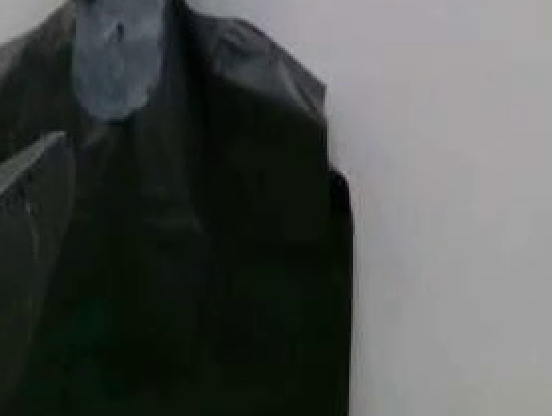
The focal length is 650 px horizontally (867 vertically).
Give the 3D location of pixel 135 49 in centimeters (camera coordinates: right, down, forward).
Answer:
(-8.6, -7.3, 39.8)

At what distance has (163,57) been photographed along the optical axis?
1.306ft

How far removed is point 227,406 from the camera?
0.416 metres

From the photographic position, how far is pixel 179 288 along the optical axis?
0.414 m

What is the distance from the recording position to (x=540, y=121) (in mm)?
399

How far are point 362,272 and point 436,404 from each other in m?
0.077

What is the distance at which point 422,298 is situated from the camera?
41.6 cm

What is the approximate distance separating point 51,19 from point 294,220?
0.186m

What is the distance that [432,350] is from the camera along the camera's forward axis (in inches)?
16.37

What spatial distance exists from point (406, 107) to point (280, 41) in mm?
88

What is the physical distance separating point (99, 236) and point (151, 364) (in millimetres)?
69

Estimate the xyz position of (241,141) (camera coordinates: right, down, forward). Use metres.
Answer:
(-0.021, -0.031, 0.400)

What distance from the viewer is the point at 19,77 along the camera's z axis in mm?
424

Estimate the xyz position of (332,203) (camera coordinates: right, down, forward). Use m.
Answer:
(0.035, -0.002, 0.405)

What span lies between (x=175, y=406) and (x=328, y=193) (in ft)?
0.464

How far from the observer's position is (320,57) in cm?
42.2

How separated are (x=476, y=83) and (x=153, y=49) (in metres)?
0.201

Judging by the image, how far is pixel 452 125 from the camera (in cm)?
40.9
